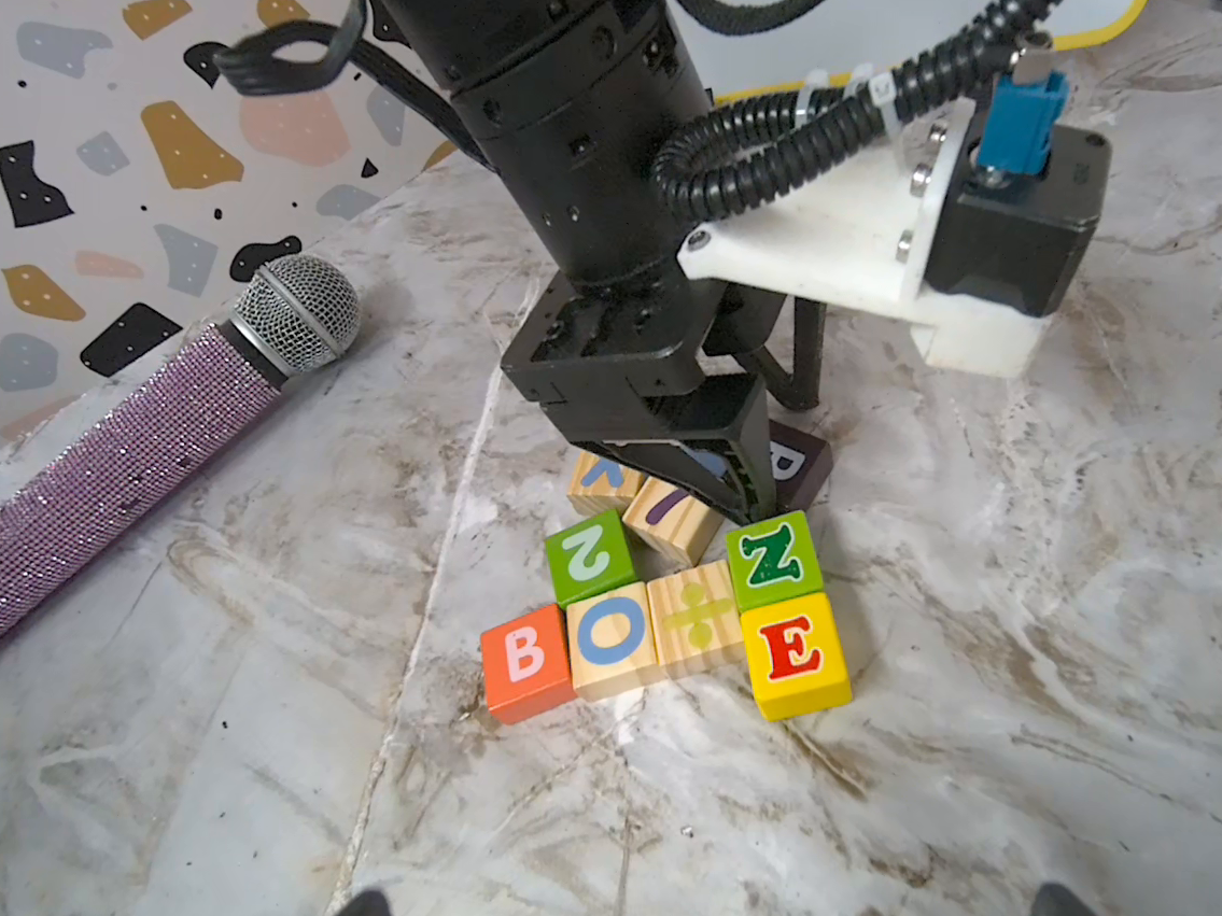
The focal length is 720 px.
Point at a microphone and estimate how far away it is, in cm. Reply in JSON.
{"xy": [292, 322], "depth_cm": 34.2}
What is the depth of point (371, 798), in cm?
24.9
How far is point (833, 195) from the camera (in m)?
0.167
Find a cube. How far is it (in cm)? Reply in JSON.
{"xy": [587, 551], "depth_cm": 26.1}
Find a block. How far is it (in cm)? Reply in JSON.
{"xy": [529, 686], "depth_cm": 24.0}
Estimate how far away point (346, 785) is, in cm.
25.4
